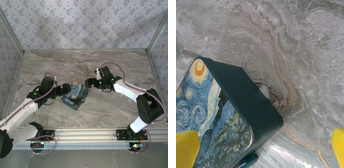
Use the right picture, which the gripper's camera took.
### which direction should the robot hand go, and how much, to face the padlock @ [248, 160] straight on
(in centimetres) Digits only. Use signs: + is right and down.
-2.3, 10.7

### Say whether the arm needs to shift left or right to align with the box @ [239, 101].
left

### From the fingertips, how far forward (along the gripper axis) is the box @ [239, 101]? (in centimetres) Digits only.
5.4

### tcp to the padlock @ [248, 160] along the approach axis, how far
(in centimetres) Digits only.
5.7

